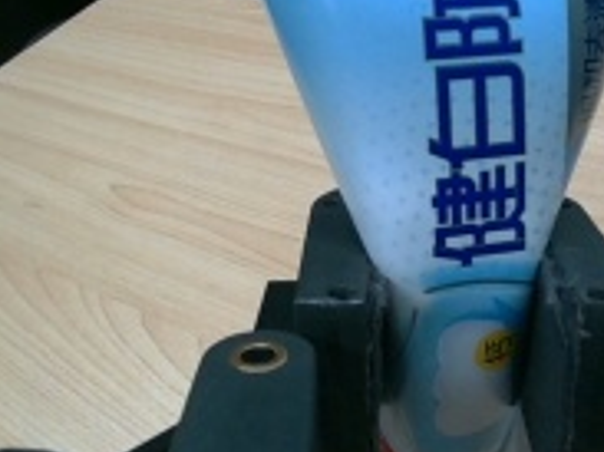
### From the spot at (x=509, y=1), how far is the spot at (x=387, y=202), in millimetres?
Close to 24 mm.

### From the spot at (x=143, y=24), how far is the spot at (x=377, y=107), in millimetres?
Close to 442 mm.

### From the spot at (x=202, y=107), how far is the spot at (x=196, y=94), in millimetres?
Close to 17 mm.

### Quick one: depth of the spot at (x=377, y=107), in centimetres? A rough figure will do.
Roughly 7 cm.

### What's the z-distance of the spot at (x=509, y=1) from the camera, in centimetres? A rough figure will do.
I'd estimate 7 cm.

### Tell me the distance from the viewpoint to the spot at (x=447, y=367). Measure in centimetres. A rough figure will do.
It's about 8 cm away.

